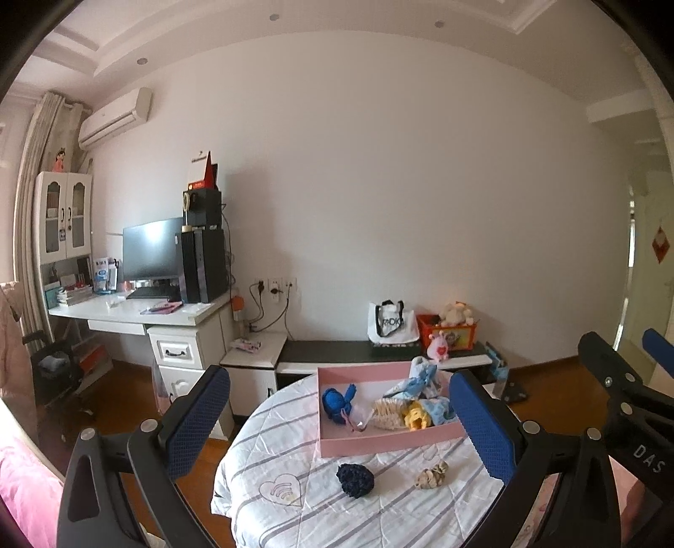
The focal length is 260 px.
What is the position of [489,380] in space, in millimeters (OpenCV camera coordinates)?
(873, 495, 1303)

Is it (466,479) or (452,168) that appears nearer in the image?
(466,479)

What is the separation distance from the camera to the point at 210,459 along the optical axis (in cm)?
107.0

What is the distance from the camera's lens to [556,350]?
1678 mm

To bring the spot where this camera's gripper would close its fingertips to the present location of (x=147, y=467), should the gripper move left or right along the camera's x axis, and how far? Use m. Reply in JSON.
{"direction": "left", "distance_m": 0.051}

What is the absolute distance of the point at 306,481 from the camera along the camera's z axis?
0.339 metres

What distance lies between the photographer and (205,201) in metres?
1.192

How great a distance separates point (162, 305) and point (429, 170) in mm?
1675

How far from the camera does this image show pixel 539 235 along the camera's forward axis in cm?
145.9

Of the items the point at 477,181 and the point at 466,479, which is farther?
the point at 477,181

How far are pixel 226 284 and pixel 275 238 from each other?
39.2 cm

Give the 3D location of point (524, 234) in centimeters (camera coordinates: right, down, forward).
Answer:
(127.5, -41.6, 146.3)

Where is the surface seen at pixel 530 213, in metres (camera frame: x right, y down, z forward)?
(1.332, -0.565, 1.427)

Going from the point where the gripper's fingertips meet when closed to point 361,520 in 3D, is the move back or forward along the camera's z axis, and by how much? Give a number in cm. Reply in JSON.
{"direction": "forward", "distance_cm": 13.3}

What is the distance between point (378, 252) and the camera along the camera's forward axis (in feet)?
4.924

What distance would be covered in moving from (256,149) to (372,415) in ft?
4.978

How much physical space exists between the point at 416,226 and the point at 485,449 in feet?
4.992

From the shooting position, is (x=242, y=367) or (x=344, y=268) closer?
(x=242, y=367)

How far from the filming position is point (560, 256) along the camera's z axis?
148.9 cm

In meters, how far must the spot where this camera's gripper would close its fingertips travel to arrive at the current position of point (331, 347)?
1.421

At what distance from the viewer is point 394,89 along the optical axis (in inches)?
49.54

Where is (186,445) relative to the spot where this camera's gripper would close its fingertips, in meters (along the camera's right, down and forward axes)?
(-0.050, 0.015, -0.064)

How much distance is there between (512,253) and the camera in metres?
1.496

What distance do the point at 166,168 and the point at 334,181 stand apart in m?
1.162

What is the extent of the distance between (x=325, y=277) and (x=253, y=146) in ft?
3.018
